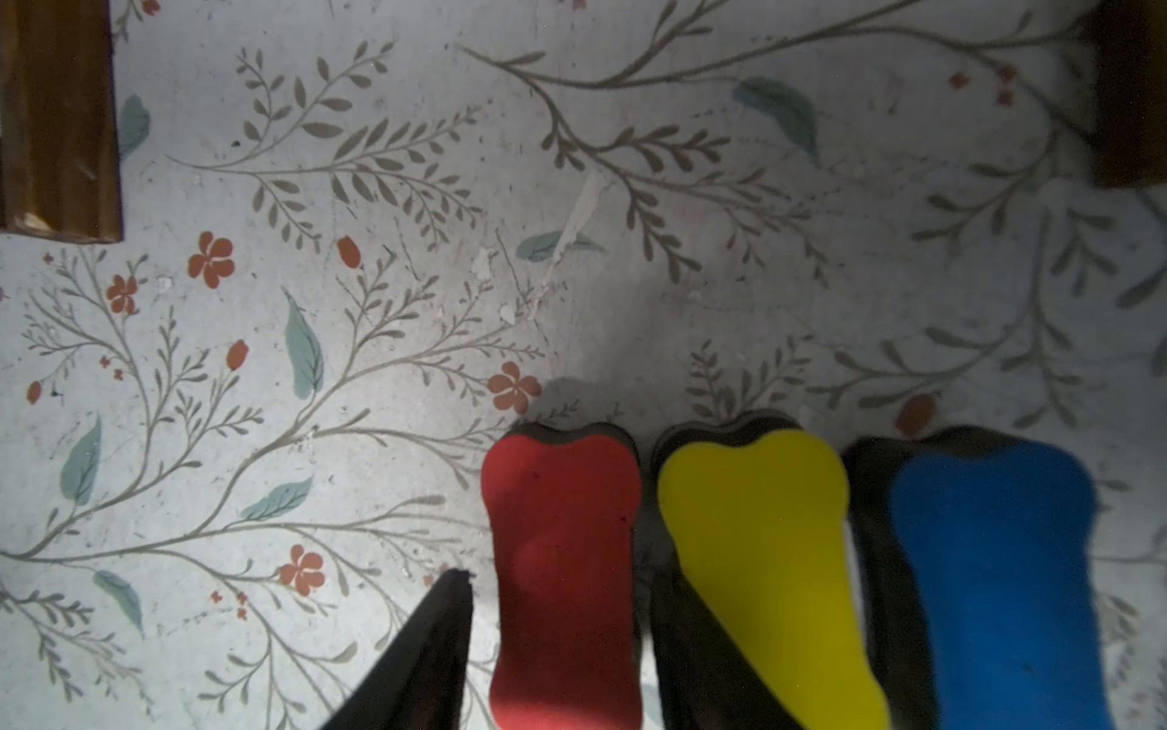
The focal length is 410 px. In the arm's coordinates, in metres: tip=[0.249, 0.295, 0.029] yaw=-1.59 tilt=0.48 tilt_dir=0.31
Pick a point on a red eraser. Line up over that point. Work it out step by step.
Red eraser: at (561, 482)
Spot straight below the gripper: (568, 588)
Offset right in the picture ≈ -0.002 m
Offset up in the picture ≈ 0.023 m
Picture right, in the arm's axes = (cos(yaw), sin(yaw)) = (cos(-1.59), sin(-1.59)) = (-0.019, -1.000)
Picture up, in the arm's axes = (-sin(yaw), cos(yaw)) = (1.000, -0.019)
Move = offset right × picture right + offset up × picture up = -0.002 × (-0.019, -1.000) + 0.023 × (1.000, -0.019) = (0.023, 0.002) m
Goal = tip + move = (0.249, 0.295) + (0.023, 0.002) = (0.272, 0.297) m
Distance to move = √(0.023² + 0.002²) = 0.023 m
Lined up already (within 0.02 m)? 0.023 ≥ 0.02, so no
